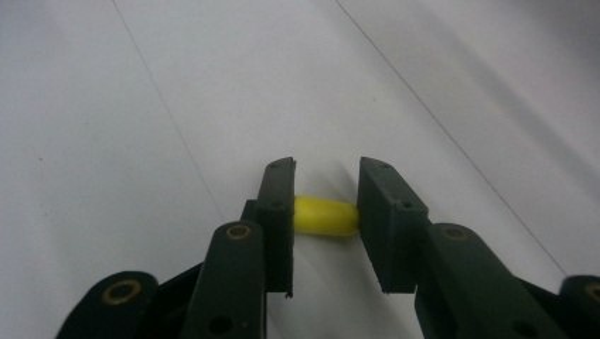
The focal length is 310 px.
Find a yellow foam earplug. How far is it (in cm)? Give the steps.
Pixel: (323, 216)
Opposite edges: (324, 233), (327, 201)
Apparent span = sqrt((327 - 324)^2 + (233 - 201)^2) = 32 px
True span ≈ 1.1 cm
Depth = focal length * true span / apparent span = 310 * 1.1 / 32 = 10.7 cm
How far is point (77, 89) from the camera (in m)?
0.130
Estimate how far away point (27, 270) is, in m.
0.106
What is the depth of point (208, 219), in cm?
11.3
